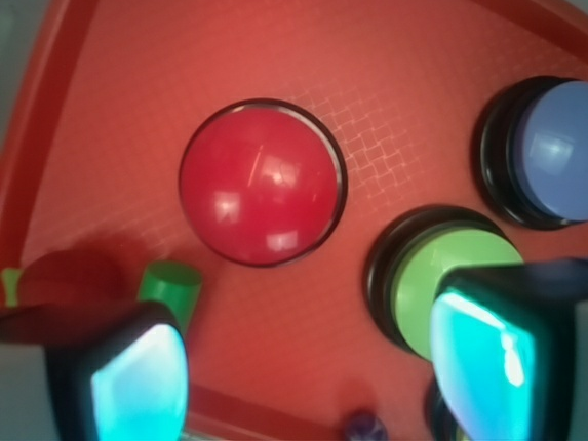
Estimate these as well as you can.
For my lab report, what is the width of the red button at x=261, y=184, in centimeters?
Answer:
7.8
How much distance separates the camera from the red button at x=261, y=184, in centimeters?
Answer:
14.8
